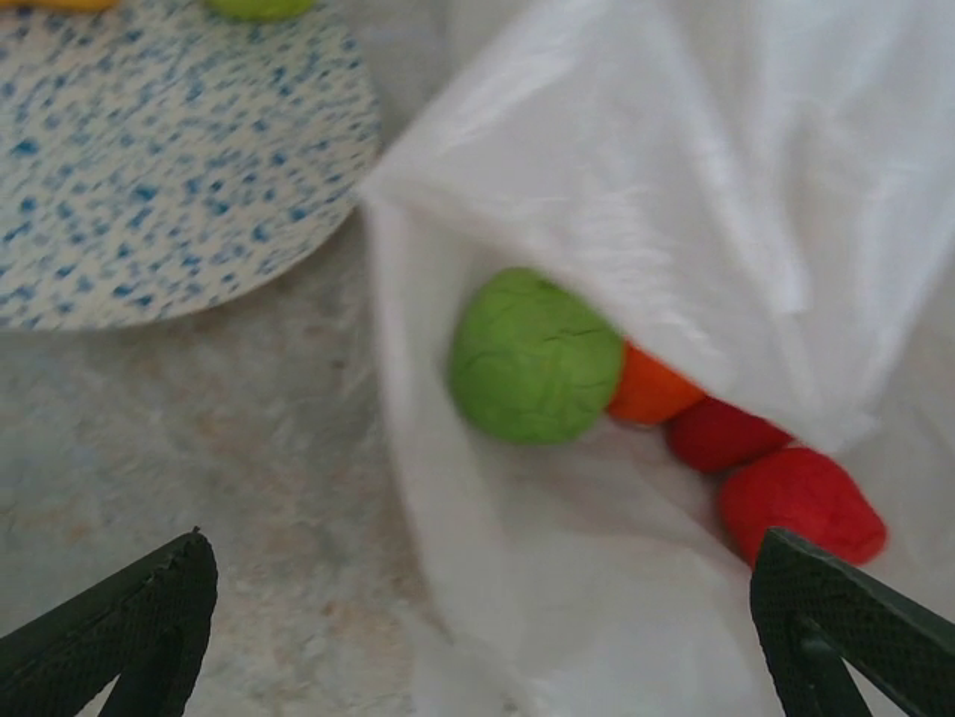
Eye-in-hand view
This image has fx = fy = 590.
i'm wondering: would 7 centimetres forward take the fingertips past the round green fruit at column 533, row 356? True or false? False.
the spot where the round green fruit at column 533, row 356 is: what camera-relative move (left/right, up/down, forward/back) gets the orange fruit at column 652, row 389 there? Left 5.6 centimetres, then up 1.4 centimetres, then back 4.5 centimetres.
